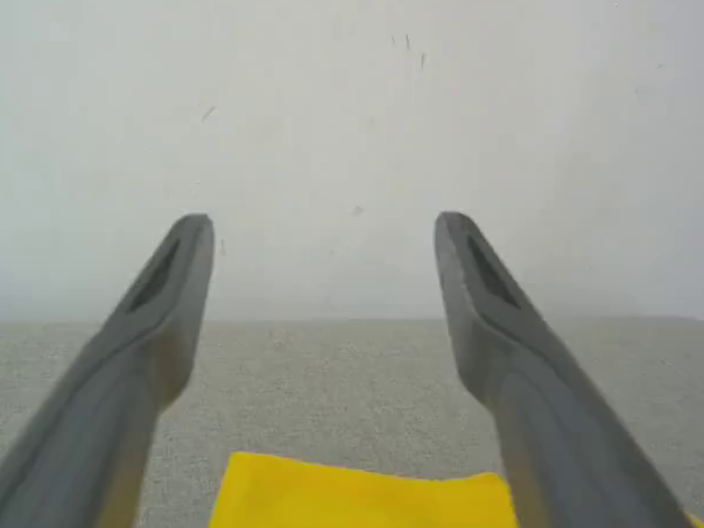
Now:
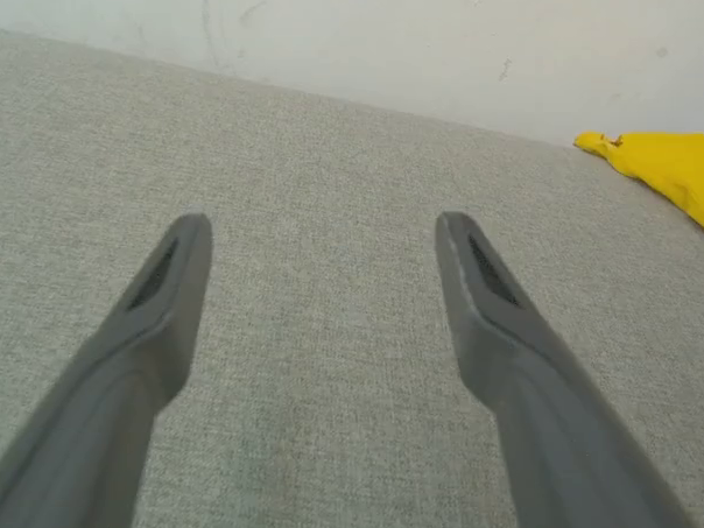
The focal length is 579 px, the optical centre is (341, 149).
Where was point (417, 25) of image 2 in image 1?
[125, 222]
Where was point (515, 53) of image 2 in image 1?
[228, 232]
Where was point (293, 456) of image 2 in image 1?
out of view
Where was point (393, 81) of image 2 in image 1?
[111, 278]
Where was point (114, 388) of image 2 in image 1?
on the gripper
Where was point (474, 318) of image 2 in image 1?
on the gripper
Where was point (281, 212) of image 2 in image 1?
out of view
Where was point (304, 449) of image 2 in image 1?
out of view
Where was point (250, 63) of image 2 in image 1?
out of view
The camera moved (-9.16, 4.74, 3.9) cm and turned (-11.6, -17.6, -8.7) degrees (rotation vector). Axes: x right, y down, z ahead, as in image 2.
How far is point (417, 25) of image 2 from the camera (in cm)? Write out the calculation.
In image 1: (125, 222)
Lens distortion: small
With the camera's turn undone = (125, 222) rotated by (11.6, 17.6, 8.7) degrees = (313, 85)
Disparity in x = 313 − 417 = -104 px
Pixels from centre = 313 − 341 = -28 px
Depth = (focal length × move right − pixels from centre × move ahead) / disparity = (579 × (-9.16) − (-28) × 3.9) / (-104) = (-5303.64 − (-109.2)) / (-104) = -5194.44 / (-104) = 49.9 cm
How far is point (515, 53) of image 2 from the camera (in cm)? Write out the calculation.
In image 1: (228, 232)
Lens distortion: small
With the camera's turn undone = (228, 232) rotated by (11.6, 17.6, 8.7) degrees = (405, 109)
Disparity in x = 405 − 515 = -110 px
Pixels from centre = 405 − 341 = 64 px
Depth = (focal length × move right − pixels from centre × move ahead) / disparity = (579 × (-9.16) − 64 × 3.9) / (-110) = (-5303.64 − 249.6) / (-110) = -5553.24 / (-110) = 50.5 cm
